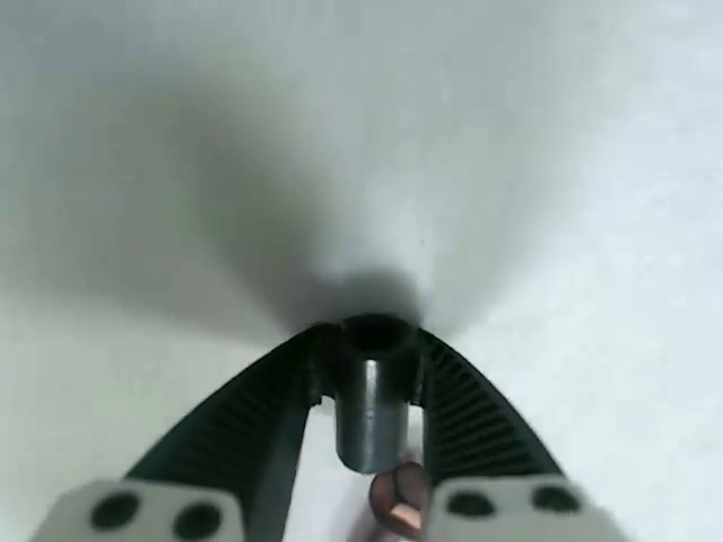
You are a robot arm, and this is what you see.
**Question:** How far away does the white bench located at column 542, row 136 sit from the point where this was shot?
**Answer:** approximately 102 millimeters

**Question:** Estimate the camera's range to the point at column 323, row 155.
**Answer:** approximately 104 millimeters

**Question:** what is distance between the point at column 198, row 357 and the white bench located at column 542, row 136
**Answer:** approximately 98 millimeters

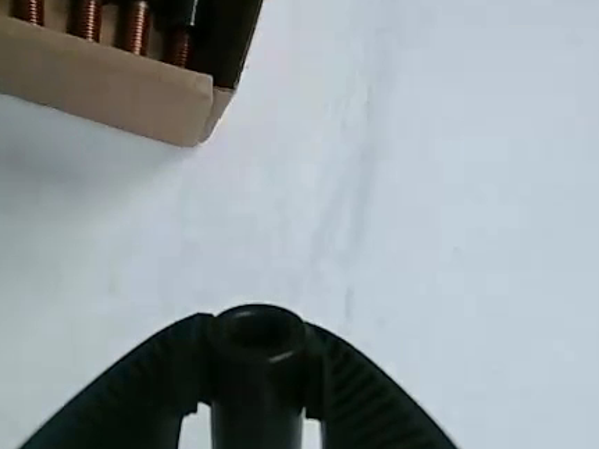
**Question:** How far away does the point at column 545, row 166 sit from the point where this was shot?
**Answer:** approximately 297 millimeters

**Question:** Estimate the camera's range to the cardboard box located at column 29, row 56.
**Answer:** approximately 215 millimeters

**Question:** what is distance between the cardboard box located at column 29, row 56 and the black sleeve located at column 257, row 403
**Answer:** approximately 157 millimeters

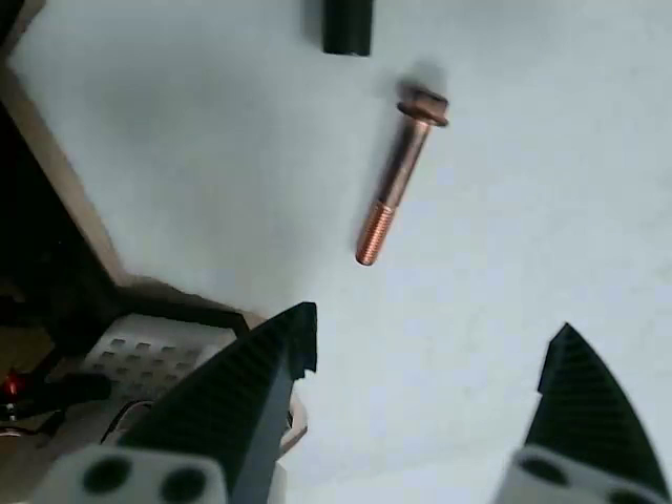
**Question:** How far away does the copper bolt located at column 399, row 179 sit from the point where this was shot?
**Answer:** approximately 183 millimeters

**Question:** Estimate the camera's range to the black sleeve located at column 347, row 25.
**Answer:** approximately 156 millimeters

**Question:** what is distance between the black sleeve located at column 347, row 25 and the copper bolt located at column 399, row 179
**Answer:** approximately 57 millimeters

